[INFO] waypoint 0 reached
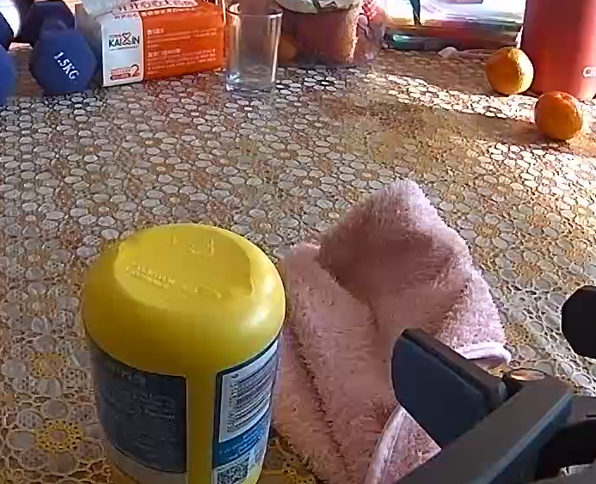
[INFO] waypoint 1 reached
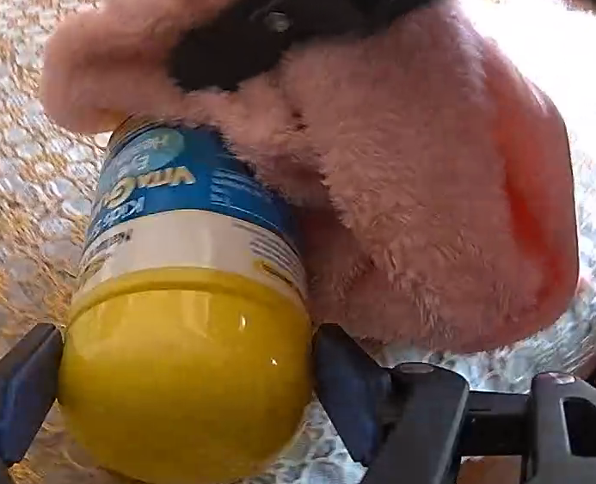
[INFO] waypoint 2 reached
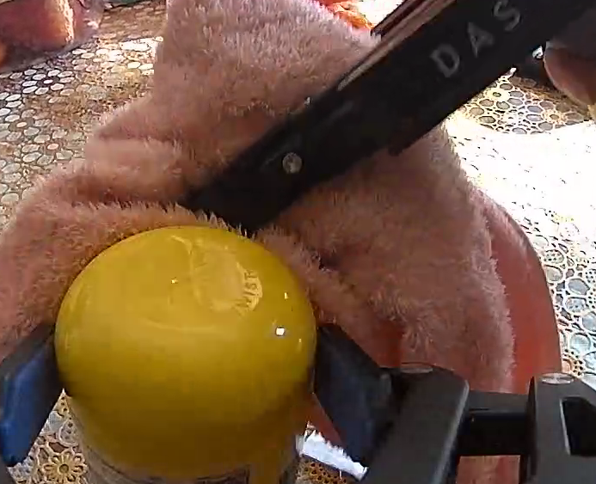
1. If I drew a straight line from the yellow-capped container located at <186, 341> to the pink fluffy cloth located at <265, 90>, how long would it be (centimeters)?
~7.0 centimetres
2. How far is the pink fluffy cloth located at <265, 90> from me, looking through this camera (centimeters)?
~15.7 centimetres
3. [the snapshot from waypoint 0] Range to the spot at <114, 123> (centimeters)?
~51.7 centimetres
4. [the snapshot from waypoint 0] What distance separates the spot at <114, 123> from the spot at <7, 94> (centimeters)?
~11.1 centimetres
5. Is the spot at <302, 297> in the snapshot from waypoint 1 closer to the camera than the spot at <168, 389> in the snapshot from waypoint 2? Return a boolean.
false
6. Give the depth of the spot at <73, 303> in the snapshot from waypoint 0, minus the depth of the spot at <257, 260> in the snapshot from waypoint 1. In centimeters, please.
19.2 centimetres
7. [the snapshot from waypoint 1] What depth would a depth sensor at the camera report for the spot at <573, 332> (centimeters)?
~21.5 centimetres
